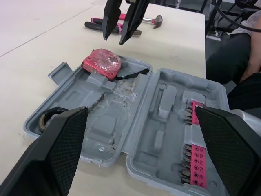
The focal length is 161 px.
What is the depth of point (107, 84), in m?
0.255
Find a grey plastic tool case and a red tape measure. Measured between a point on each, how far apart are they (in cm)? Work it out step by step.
Grey plastic tool case: pixel (163, 106), depth ≈ 22.8 cm
Red tape measure: pixel (101, 63), depth ≈ 27.7 cm
Gap across the image ≈ 12.0 cm
Depth gap = 27.7 - 22.8 = 4.9 cm
Straight-line distance = √(gap across the image² + depth gap²) = √(12.0² + 4.9²) = 13.0 cm
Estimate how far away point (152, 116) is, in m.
0.221
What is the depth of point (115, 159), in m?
0.165
